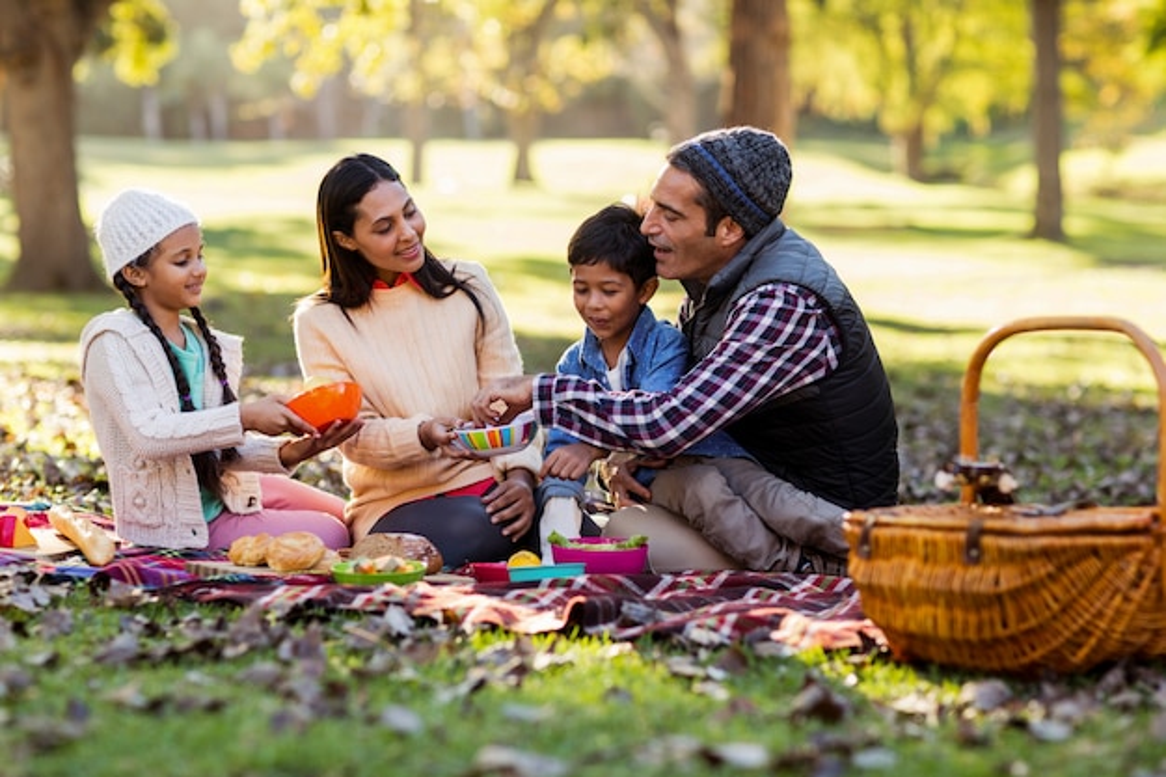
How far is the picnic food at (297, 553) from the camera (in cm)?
634.8
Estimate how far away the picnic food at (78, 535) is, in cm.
629.9
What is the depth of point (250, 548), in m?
6.42
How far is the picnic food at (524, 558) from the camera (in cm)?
634.8
